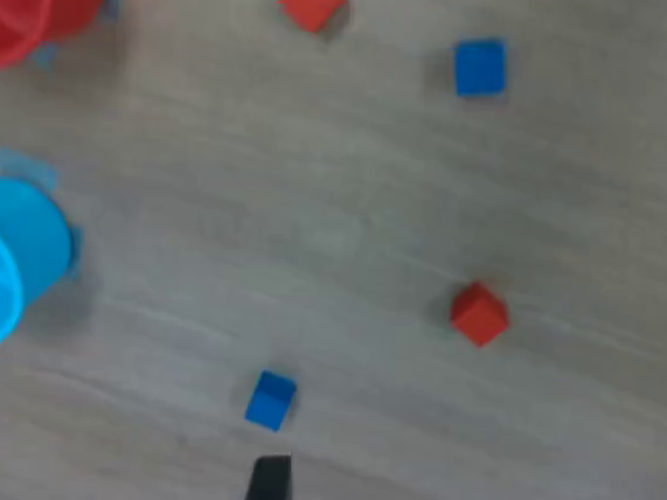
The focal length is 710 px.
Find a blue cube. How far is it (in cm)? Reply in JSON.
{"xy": [480, 58], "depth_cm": 37.9}
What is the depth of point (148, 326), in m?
0.505
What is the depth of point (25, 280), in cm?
42.5
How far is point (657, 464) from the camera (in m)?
0.477
